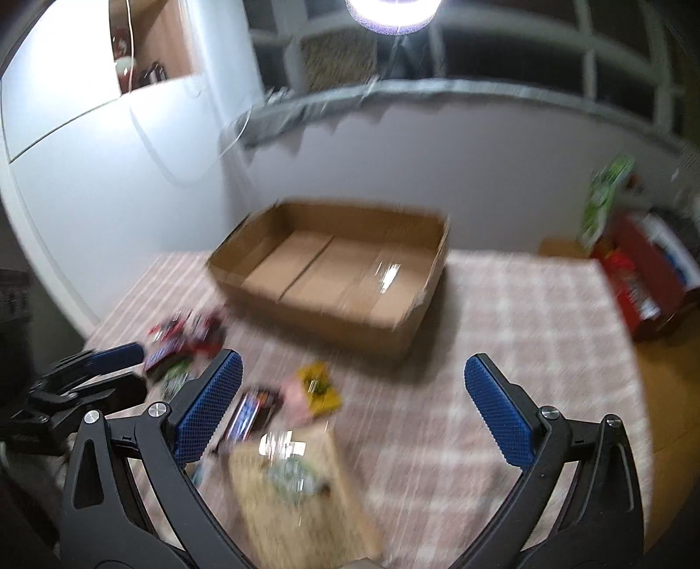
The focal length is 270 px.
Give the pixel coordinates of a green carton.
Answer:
(605,197)

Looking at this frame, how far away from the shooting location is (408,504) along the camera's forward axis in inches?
5.28

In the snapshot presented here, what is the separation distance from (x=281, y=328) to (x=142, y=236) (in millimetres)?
469

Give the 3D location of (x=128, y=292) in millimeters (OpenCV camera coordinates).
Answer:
(-460, 33, 417)

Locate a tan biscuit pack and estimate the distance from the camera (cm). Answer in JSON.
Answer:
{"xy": [288, 486], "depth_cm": 12.8}

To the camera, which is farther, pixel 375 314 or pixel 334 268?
pixel 334 268

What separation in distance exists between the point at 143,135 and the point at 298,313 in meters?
0.602

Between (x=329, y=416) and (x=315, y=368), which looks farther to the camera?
(x=315, y=368)

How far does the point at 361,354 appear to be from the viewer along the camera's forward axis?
0.243 m

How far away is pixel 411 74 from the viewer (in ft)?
3.173

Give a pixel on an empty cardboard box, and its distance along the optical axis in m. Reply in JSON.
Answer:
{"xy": [332, 280], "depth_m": 0.324}

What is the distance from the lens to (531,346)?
205mm

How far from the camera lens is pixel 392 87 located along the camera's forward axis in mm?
535

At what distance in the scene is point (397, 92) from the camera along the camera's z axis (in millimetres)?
540

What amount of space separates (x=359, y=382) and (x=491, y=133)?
66.0 centimetres

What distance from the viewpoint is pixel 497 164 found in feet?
1.958

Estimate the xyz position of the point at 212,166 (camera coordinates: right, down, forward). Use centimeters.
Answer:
(-41.5, -32.8, 68.3)

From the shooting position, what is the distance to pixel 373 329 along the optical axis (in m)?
0.205

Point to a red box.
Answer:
(647,278)

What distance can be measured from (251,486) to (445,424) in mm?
148

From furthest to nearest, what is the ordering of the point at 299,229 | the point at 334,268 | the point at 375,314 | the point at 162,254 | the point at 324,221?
the point at 162,254, the point at 299,229, the point at 324,221, the point at 334,268, the point at 375,314

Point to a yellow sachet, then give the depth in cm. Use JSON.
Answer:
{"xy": [319, 387], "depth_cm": 21.7}
